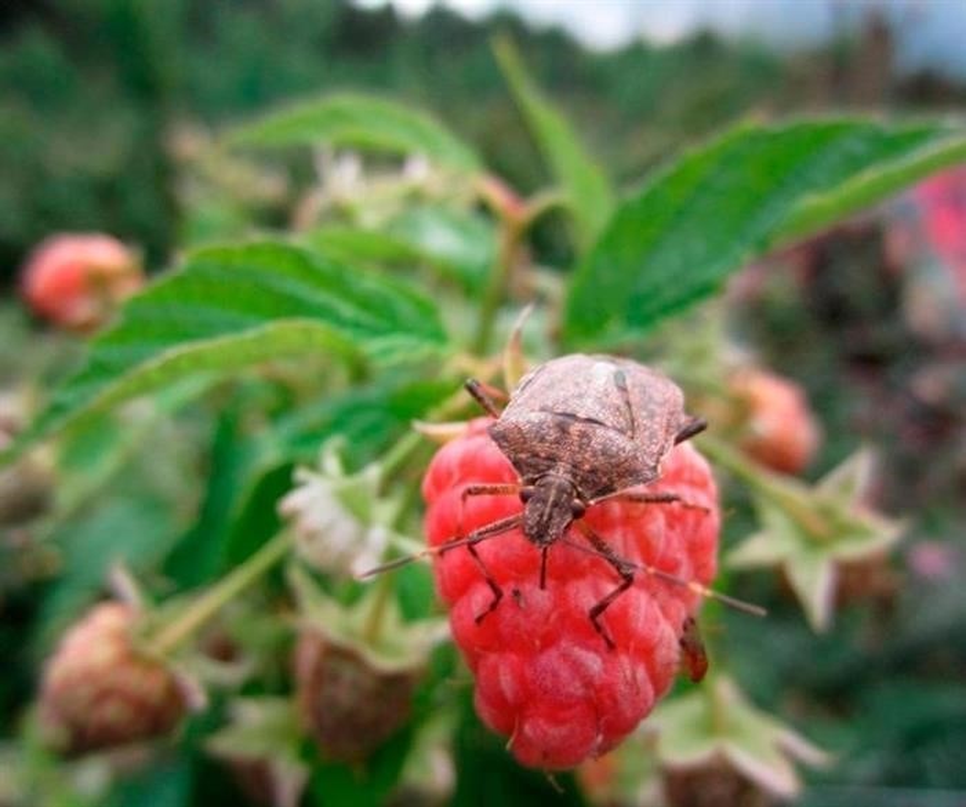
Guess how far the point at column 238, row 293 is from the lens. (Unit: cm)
~14.3 centimetres

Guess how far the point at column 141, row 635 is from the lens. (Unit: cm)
~15.6 centimetres

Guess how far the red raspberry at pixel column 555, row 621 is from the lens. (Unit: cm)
~11.0 centimetres

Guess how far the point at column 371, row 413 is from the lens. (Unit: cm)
~14.3 centimetres

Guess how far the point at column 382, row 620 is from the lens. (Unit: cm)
~14.4 centimetres

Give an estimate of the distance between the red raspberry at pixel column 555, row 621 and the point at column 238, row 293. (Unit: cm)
~4.6 centimetres

